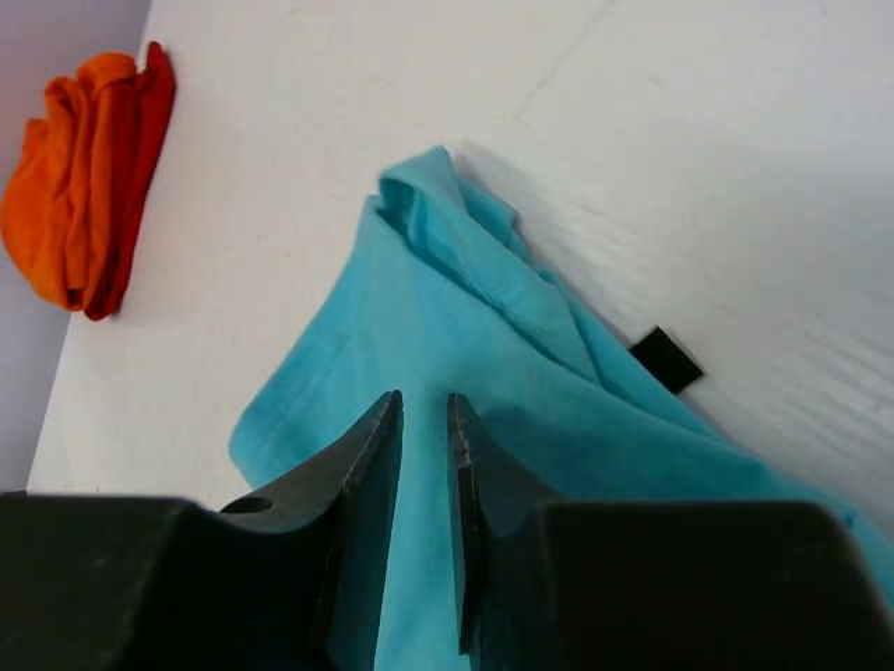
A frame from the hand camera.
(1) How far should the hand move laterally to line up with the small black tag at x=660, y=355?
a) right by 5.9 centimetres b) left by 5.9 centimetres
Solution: a
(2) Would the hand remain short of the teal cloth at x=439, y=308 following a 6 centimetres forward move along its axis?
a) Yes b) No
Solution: b
